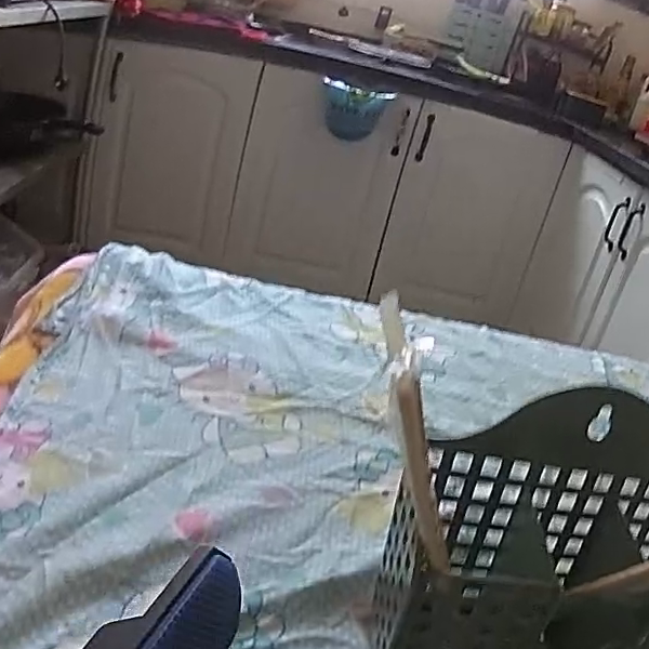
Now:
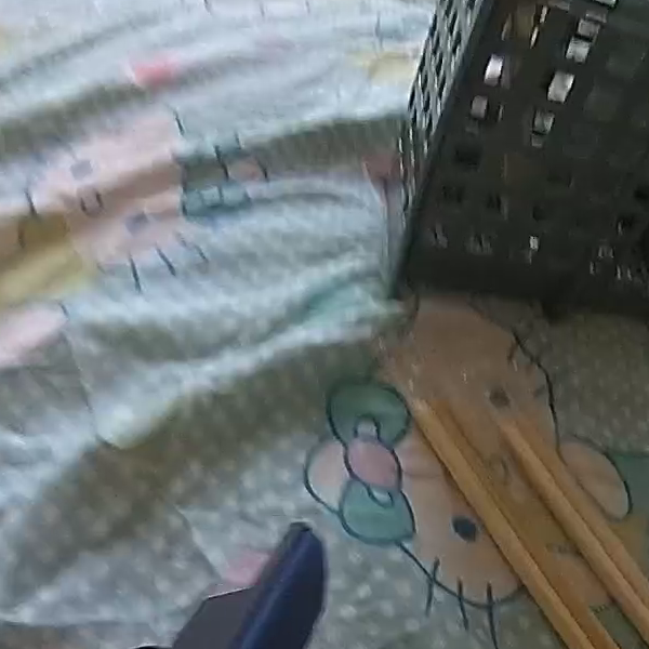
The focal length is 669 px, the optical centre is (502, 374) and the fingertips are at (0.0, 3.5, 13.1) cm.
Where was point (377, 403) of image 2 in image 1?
out of view
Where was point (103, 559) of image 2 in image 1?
out of view
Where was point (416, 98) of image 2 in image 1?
[386, 562]
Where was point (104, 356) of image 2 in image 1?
out of view
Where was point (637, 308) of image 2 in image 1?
out of view
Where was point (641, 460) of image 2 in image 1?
out of view
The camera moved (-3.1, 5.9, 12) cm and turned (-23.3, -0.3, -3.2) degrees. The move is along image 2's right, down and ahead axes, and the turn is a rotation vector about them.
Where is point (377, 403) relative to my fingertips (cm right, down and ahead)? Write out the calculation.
Match in image 1: out of view, so can't triangulate
Estimated depth ≈ 18.0 cm
Right of the camera = (x - centre x) × depth / focal length = (377 - 502) × 18.0 / 669 = -3.4 cm
Down from the camera = (y - centre y) × depth / focal length = (403 - 374) × 18.0 / 669 = 0.8 cm
Offset = (right, down, depth) - fingertips = (-3.4, 0.8, 18.0) - (0.0, 3.5, 13.1) = (-3.4, -2.7, 4.9) cm
Between the fingers? no
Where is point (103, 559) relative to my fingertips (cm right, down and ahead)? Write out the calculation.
Match in image 1: out of view, so can't triangulate
Estimated depth ≈ 12.7 cm
Right of the camera ≈ -9.0 cm
Down from the camera ≈ 4.2 cm
Offset = (right, down, depth) - fingertips = (-9.0, 4.2, 12.7) - (0.0, 3.5, 13.1) = (-9.0, 0.7, -0.4) cm
Between the fingers? no
